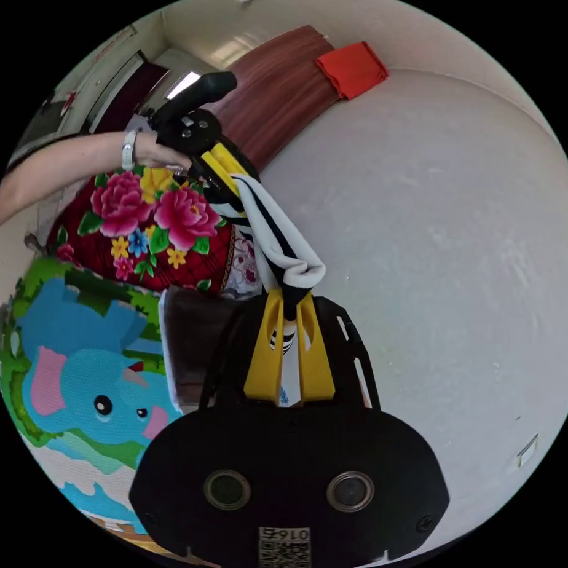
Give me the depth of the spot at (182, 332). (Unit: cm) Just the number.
43.1

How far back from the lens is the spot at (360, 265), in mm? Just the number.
545

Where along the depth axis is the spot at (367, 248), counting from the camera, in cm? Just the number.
54.1

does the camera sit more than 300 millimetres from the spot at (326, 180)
Yes.

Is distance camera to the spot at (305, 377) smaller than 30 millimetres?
No.

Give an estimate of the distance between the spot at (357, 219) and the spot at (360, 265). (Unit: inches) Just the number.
7.3

